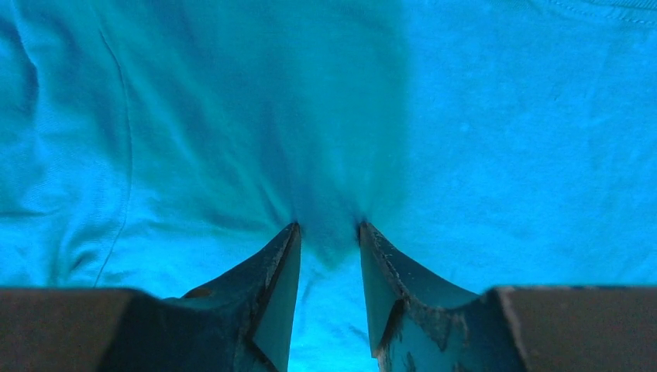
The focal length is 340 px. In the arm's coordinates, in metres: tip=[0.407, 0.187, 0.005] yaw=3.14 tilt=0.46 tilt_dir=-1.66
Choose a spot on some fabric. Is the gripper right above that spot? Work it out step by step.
Fabric: pixel (480, 116)
Spot straight below the gripper: (329, 231)
Offset right in the image ≈ 0.059 m
Offset up in the image ≈ 0.050 m
Image right, in the arm's axes = (cos(yaw), sin(yaw)) = (cos(3.14), sin(3.14)) = (-1.000, 0.002)
Image up, in the arm's axes = (-sin(yaw), cos(yaw)) = (-0.002, -1.000)
Move = offset right · image right + offset up · image up = 0.059 · (-1.000, 0.002) + 0.050 · (-0.002, -1.000) = (-0.059, -0.050) m
New position = tip + move = (0.407, 0.187) + (-0.059, -0.050) = (0.348, 0.137) m
Length of the move = √((-0.059)² + (-0.050)²) = 0.077 m
Lined up (within 0.02 m)? 0.077 ≥ 0.02, so no
